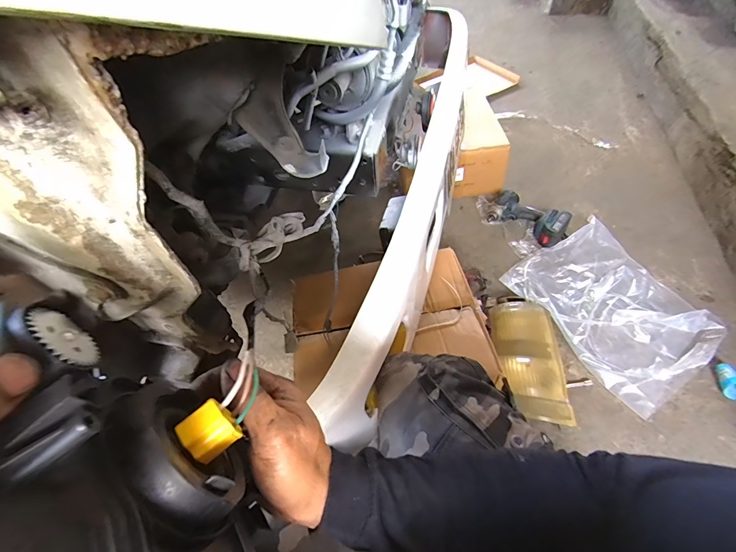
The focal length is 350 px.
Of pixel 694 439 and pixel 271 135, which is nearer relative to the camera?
pixel 271 135

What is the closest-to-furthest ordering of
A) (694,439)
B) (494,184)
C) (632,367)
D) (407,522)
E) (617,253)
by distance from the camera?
(407,522) → (694,439) → (632,367) → (617,253) → (494,184)

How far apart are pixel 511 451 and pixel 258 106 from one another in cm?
45.3

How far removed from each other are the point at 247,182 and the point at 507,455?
29.67 inches

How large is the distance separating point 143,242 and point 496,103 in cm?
193.8

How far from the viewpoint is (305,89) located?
0.490 meters

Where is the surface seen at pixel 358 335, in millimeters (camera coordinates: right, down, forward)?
(-14, 90, 537)

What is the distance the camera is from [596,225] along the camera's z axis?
105.1 cm

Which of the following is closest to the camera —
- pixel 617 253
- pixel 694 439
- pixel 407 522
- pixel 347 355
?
pixel 407 522

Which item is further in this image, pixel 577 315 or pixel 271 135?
pixel 577 315

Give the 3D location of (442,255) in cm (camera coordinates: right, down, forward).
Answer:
(18.8, -5.3, 89.4)

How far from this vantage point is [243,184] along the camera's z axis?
821mm

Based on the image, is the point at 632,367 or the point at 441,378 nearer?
the point at 441,378

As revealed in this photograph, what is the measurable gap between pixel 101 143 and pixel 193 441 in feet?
0.553

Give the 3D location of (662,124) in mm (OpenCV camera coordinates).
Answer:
(1109, -570, 1328)

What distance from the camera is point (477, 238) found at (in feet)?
3.758

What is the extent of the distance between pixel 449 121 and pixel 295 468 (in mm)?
863

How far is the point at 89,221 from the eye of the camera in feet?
0.680

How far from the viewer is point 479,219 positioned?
1.200m

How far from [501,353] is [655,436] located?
0.351 metres

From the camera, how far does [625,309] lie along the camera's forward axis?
3.039ft

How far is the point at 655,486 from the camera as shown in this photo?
0.258 meters

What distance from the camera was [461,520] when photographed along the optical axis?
0.265 metres
